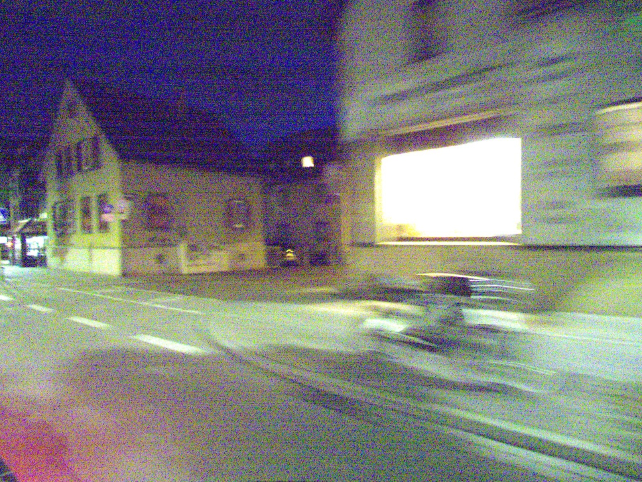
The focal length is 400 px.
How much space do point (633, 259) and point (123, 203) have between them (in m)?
16.5

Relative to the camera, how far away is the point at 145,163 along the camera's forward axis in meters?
17.2

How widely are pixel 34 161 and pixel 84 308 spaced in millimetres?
36084

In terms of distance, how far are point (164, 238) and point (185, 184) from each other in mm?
2862

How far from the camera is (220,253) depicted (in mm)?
20474

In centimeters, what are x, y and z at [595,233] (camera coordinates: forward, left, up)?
(695, -447, 11)

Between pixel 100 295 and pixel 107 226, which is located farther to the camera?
pixel 107 226

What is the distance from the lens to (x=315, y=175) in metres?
31.6

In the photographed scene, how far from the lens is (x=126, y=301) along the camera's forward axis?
34.3 ft

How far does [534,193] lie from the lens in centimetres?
744

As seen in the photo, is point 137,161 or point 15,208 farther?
point 15,208

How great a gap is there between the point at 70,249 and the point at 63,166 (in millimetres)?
4358

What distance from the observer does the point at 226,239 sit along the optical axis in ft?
70.0

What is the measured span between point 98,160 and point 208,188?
528 centimetres

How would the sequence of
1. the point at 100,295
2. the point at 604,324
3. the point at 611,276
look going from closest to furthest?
1. the point at 604,324
2. the point at 611,276
3. the point at 100,295

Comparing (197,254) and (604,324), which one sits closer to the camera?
(604,324)

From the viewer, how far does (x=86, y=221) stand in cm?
1857

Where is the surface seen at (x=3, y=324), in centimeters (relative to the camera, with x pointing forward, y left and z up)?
(737, 622, -159)

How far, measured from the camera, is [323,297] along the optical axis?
32.6 ft

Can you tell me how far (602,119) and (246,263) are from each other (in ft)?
59.3

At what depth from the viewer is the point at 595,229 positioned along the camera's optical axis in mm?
6935

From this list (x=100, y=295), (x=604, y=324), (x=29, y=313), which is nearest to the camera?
(x=604, y=324)

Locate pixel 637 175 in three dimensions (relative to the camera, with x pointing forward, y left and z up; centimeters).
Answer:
(687, -506, 103)
